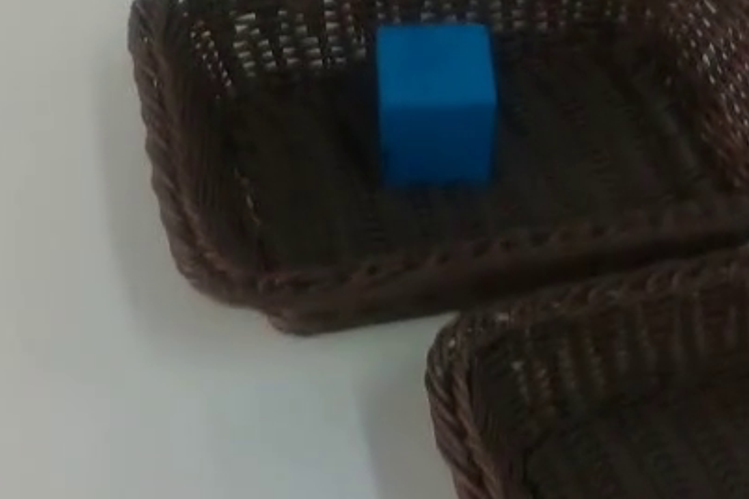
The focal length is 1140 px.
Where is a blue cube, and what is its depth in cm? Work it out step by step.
Pixel: (436, 101)
Edge pixels: (435, 26), (439, 186)
Span in pixels = sqrt((439 - 435)^2 + (186 - 26)^2) = 160 px
Physical span ≈ 6.9 cm
Depth = focal length * physical span / span in pixels = 1140 * 6.9 / 160 = 49.2 cm
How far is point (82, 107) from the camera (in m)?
0.56
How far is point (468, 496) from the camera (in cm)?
39.3
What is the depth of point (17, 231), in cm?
52.0
